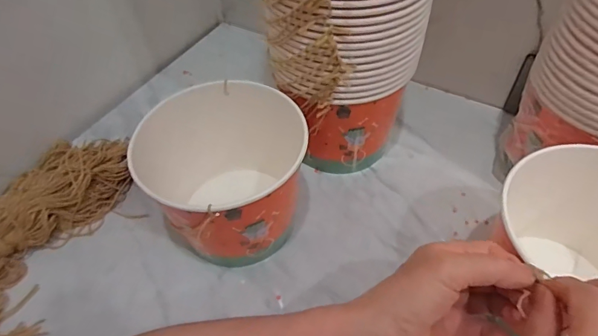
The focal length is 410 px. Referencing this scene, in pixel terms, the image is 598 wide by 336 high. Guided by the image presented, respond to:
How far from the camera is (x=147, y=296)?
0.441 m

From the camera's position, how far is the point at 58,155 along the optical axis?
51.6 centimetres

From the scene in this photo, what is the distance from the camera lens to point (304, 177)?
0.526m

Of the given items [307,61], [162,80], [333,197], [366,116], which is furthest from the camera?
[162,80]

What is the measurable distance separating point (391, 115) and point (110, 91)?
43.0cm

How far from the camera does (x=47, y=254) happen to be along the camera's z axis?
1.579ft

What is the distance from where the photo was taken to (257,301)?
423 mm

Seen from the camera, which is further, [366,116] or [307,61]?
[366,116]

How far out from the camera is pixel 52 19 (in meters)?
0.502

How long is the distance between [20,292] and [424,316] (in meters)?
0.426

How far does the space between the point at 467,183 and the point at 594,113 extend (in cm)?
16.9

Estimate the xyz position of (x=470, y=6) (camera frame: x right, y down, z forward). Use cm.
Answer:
(21.7, -20.4, 52.2)

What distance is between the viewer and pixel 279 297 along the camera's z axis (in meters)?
0.426

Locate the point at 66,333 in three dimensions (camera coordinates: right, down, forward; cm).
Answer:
(-23.5, 16.8, 41.7)

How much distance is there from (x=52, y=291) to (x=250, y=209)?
26.2 cm

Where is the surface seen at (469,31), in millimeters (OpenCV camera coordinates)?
(225, -181, 547)

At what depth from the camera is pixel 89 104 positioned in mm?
614

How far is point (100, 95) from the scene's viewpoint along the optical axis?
622 mm

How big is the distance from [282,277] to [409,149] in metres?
0.243

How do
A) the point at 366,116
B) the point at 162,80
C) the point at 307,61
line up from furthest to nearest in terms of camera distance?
the point at 162,80, the point at 366,116, the point at 307,61

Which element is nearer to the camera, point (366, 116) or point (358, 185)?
point (366, 116)

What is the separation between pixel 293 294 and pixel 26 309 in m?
0.283

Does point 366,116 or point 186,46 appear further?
point 186,46
